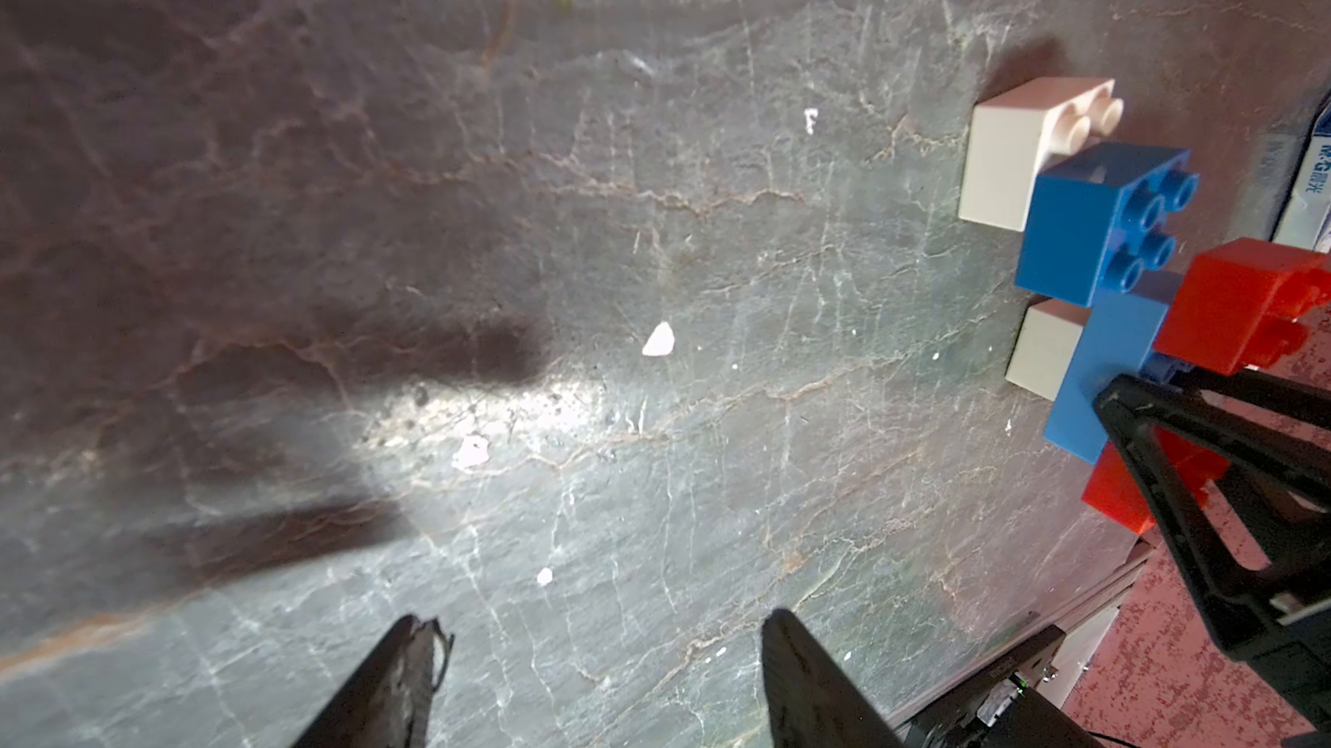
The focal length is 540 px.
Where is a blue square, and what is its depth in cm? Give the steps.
Position in the image: (1104, 197)
Edge pixels: (1030, 207), (1168, 235)
Span in the image = √((1168 - 1030)² + (235 - 207)²) = 141 px
Actual span ≈ 3.8 cm
Distance from the camera = focal length · actual span / span in the image = 540 · 3.8 / 141 = 14.6 cm
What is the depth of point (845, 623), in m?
0.238
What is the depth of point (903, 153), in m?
0.145
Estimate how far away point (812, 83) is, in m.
0.121
